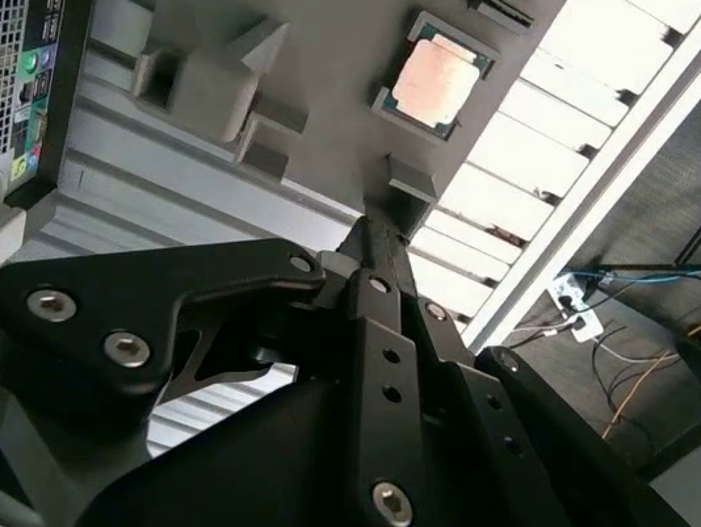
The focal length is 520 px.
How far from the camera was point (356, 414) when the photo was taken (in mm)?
74

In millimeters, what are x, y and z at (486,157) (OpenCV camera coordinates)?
(93, -73, 361)

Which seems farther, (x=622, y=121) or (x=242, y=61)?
(x=622, y=121)

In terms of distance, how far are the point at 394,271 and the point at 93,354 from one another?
0.287 feet

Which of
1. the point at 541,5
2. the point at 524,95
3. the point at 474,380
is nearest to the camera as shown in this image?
the point at 474,380

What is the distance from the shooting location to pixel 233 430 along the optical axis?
70mm

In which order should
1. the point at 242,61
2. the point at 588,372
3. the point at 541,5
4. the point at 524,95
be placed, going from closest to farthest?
the point at 242,61, the point at 541,5, the point at 524,95, the point at 588,372

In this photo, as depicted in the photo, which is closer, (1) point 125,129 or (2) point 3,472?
(2) point 3,472

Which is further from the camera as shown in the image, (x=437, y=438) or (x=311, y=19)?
(x=311, y=19)

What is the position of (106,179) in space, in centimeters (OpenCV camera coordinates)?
(-17.7, -6.1, 37.4)

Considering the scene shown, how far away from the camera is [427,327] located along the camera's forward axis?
0.12 m

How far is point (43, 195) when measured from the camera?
345 mm

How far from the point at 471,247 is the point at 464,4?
0.17m

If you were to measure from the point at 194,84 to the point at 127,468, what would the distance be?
0.17m

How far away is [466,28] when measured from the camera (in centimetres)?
31.3

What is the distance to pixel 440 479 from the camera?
79mm

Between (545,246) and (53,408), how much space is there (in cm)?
37.8

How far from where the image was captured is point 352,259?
14.1 cm

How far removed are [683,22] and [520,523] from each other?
35.3cm

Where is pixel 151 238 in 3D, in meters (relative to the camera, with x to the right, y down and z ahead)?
(-0.154, -0.019, 0.399)

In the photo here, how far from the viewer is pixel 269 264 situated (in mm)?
105

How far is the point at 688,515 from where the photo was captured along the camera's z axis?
1.59m

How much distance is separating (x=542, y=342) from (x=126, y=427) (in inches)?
60.40
